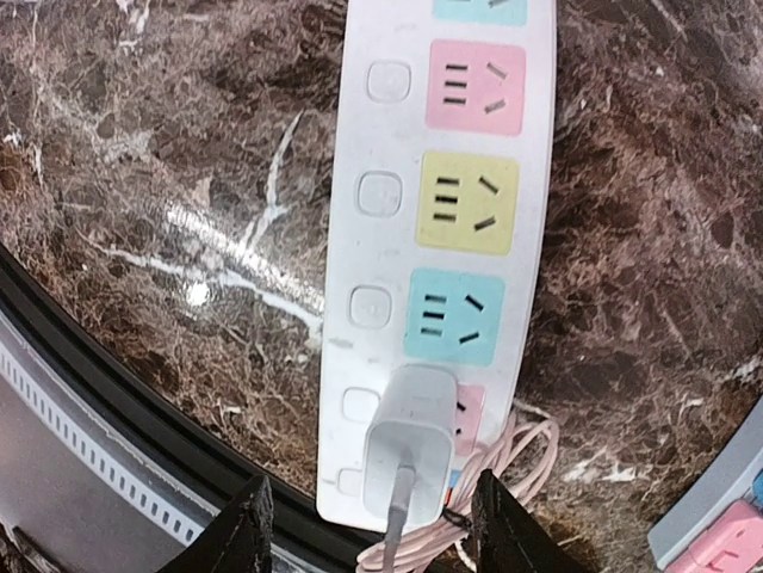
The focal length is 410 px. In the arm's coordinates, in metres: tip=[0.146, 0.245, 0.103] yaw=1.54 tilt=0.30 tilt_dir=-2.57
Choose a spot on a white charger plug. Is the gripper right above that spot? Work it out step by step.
White charger plug: pixel (411, 456)
Spot straight below the gripper: (385, 447)
Error right in the picture ~ 0.008 m
Error up in the picture ~ -0.003 m
Picture right, in the arm's axes = (cos(yaw), sin(yaw)) = (cos(1.54), sin(1.54)) = (0.031, 1.000)
Picture up, in the arm's axes = (-sin(yaw), cos(yaw)) = (-1.000, 0.031)
Move = error right * picture right + error up * picture up = 0.008 * (0.031, 1.000) + (-0.003) * (-1.000, 0.031) = (0.003, 0.008) m
Target = tip + move = (0.146, 0.245) + (0.003, 0.008) = (0.149, 0.253) m
Distance to move = sqrt(0.003**2 + 0.008**2) = 0.009 m
Lined up (within 0.02 m)? 0.009 < 0.02, so yes
